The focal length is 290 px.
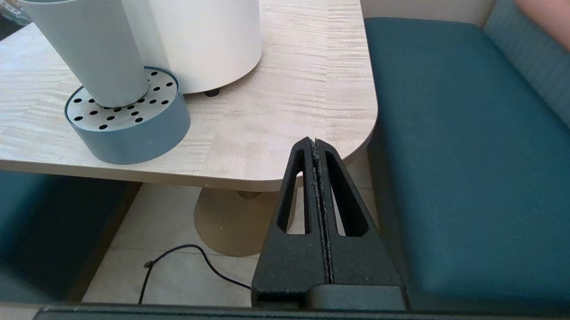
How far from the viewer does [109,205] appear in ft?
3.05

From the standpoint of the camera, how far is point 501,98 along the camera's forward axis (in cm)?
83.3

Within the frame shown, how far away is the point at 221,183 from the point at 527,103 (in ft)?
3.08

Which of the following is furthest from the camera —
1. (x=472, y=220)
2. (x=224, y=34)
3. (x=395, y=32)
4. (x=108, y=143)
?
(x=395, y=32)

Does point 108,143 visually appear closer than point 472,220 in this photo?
Yes

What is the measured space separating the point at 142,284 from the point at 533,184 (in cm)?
108.8

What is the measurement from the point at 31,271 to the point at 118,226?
331mm

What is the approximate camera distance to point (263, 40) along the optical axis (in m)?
0.49

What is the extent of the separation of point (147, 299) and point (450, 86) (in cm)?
114.8

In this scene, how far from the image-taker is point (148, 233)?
3.317 ft

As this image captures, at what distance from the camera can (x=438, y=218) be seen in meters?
0.58

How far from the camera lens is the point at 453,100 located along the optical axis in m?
0.83

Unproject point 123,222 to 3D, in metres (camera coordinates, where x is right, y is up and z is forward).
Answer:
(-0.594, -0.224, 1.043)

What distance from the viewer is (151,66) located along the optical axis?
1.145ft

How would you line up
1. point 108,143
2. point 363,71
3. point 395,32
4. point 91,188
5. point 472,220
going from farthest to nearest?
point 395,32 > point 91,188 > point 472,220 > point 363,71 > point 108,143

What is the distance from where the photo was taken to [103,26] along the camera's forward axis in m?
0.24

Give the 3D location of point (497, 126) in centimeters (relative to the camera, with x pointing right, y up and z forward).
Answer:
(56.6, 9.3, 75.4)

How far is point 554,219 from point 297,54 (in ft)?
1.99

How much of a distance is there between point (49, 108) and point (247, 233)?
73.2 centimetres

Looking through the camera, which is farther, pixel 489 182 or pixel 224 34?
pixel 489 182

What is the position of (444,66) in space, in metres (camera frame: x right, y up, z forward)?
(0.533, 0.318, 0.951)

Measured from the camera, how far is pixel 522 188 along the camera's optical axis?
2.025 ft

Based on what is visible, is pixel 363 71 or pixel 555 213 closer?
pixel 363 71
